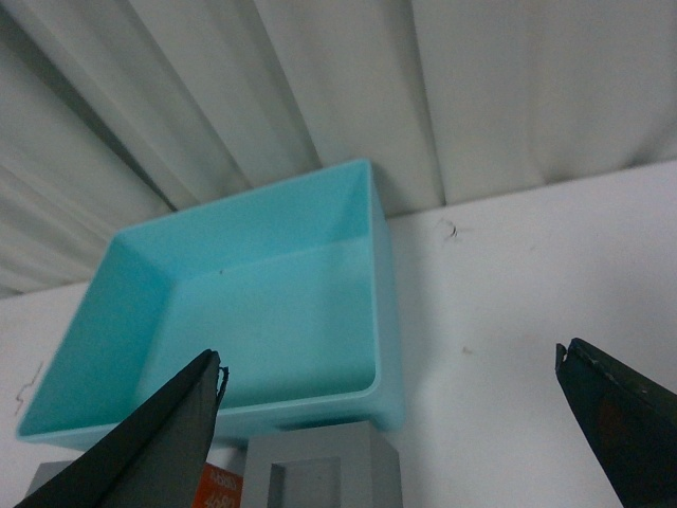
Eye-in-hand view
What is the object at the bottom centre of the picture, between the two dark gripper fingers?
It is a grey block with a rectangular recess in its face.

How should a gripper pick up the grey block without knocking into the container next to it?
Lower the open fingers on either side of the block, close them gently, and lift it straight up clear of the container's rim.

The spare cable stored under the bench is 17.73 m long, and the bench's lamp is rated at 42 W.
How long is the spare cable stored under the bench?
The spare cable is 17.73 m long.

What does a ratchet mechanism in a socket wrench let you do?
It lets you keep turning a fastener in one direction by swinging the handle back and forth without removing the wrench.

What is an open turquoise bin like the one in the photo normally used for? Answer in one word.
Storage

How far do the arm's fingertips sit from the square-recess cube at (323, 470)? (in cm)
10.8cm

